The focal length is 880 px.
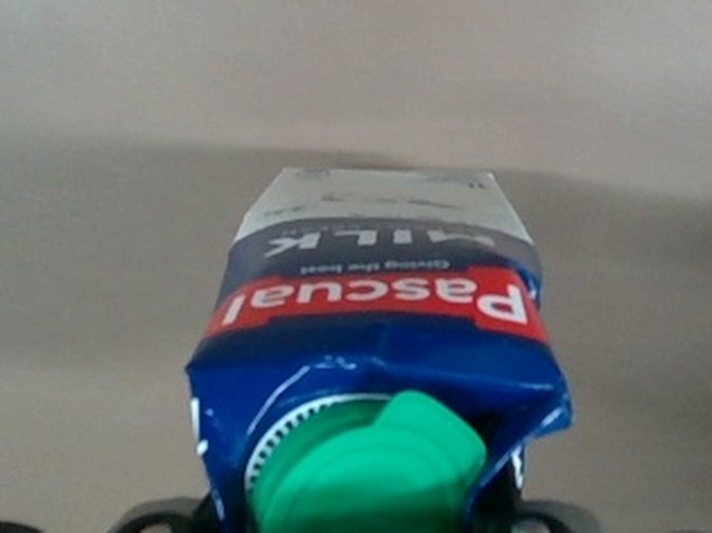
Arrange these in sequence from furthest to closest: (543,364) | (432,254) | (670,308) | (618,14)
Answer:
(670,308) > (618,14) > (432,254) > (543,364)

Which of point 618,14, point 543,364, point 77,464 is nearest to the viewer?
point 543,364

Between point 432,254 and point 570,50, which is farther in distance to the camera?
point 570,50

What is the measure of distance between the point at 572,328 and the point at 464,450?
0.271 meters

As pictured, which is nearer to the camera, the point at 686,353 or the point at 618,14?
the point at 618,14

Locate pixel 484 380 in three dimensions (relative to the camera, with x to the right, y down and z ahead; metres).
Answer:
(0.019, 0.016, 0.128)

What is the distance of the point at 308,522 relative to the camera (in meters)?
0.121

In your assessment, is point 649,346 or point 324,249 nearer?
point 324,249

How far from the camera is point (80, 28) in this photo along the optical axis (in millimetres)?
350

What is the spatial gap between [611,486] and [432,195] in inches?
9.39

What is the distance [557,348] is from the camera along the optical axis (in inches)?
15.09

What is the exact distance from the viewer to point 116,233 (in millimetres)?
373

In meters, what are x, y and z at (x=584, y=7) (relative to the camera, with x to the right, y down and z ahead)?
(0.093, -0.106, 0.343)

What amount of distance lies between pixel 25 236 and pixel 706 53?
292mm

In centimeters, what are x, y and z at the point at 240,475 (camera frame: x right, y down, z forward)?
(-1.6, 2.9, 13.1)

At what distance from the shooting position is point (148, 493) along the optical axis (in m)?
0.405

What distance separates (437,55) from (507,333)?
23.4 centimetres

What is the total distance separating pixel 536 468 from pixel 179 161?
20.6 centimetres

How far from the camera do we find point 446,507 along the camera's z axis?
12.1cm

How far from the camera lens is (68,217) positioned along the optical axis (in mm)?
372

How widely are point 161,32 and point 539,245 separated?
0.179 metres

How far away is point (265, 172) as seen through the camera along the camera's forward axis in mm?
365

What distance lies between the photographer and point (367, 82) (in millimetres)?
354
